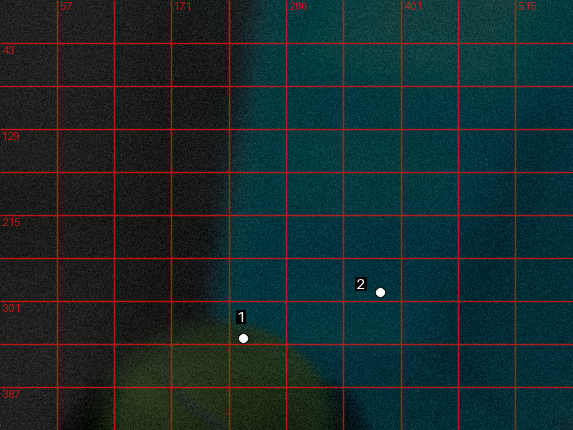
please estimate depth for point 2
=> 38.8 cm
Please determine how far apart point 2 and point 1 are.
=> 26.4 cm
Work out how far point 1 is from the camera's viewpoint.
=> 13.9 cm
